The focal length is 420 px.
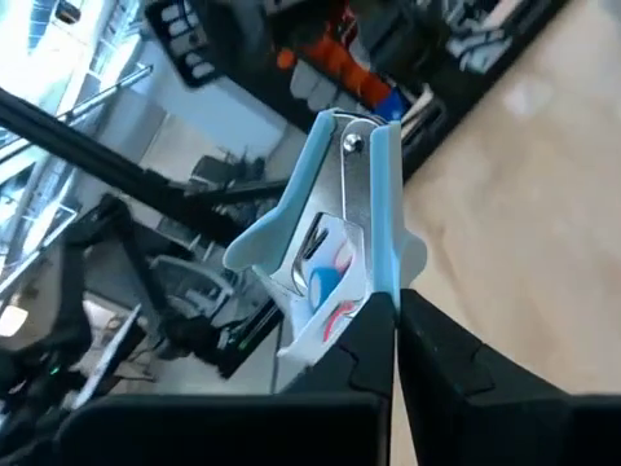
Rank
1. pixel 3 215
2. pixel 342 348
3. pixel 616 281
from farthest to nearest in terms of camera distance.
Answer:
pixel 3 215, pixel 616 281, pixel 342 348

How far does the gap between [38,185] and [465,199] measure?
4.92 m

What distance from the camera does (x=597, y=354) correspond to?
23.3 centimetres

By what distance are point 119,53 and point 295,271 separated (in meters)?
5.11

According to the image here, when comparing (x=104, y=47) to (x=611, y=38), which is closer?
(x=611, y=38)

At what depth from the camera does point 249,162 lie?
4870 mm

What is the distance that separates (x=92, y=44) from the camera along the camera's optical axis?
417.1cm

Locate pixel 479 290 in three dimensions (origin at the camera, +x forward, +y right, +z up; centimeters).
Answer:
(34.8, 14.6, -5.0)

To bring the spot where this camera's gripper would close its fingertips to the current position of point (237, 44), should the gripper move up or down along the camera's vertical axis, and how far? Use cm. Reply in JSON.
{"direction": "up", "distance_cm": 13.7}

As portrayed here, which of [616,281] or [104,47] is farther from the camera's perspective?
[104,47]

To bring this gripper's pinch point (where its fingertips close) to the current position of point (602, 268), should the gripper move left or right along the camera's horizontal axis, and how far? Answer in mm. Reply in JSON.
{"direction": "right", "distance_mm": 171}

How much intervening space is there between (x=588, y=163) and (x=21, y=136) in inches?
24.67

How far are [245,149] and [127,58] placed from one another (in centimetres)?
147.3

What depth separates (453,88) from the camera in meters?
0.52

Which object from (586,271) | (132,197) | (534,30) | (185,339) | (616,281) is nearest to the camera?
(616,281)

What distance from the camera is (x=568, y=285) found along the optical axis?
0.27 meters

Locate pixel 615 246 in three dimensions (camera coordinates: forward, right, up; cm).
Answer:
(25.7, 20.1, -0.9)

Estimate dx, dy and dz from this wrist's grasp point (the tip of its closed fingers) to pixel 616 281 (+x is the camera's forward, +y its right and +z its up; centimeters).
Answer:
(13.7, 17.1, -1.1)

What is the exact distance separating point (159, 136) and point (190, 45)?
4.78 m

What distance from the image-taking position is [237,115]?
187.60 inches

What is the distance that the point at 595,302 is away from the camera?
250 mm

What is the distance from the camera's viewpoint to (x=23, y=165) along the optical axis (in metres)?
4.35

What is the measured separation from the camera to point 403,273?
11.0 cm

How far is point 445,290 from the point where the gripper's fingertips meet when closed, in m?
0.30

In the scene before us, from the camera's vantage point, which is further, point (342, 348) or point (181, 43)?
point (181, 43)

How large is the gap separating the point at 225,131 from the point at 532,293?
15.664 ft

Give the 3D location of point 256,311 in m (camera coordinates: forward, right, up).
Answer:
(0.783, -0.097, -0.144)
